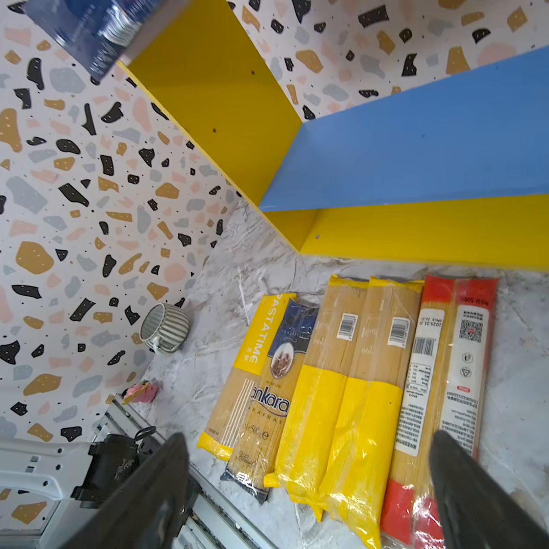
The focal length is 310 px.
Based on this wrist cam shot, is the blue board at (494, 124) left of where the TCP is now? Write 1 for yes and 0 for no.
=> 0
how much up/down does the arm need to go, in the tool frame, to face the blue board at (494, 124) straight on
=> up 7.0 centimeters
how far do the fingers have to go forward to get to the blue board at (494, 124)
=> 30.9 centimeters
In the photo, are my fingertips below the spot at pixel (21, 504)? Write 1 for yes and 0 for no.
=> 0
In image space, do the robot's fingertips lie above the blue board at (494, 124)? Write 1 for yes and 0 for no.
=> 0
